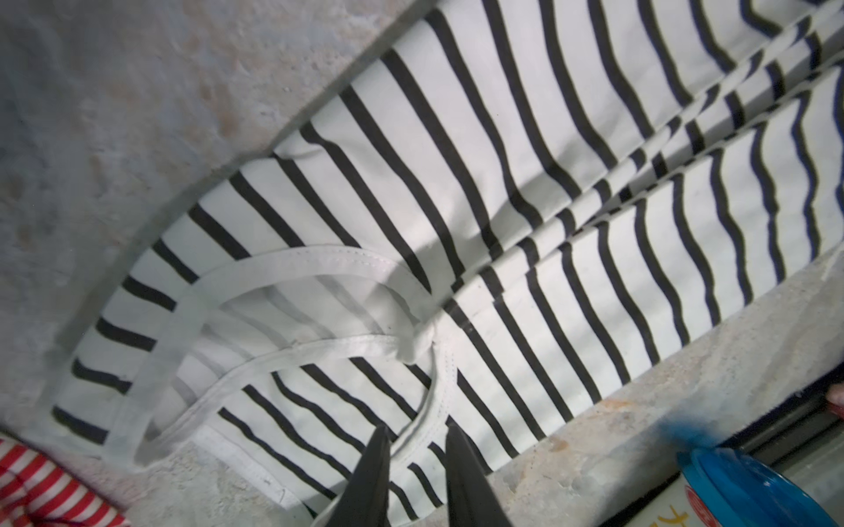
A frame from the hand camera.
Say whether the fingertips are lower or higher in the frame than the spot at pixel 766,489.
higher
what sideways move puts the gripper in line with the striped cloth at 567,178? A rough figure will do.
0.07m to the right
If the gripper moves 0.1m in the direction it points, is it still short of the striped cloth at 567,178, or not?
no
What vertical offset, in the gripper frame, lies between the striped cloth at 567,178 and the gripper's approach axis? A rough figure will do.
0.06m up
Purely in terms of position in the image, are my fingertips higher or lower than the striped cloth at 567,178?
lower
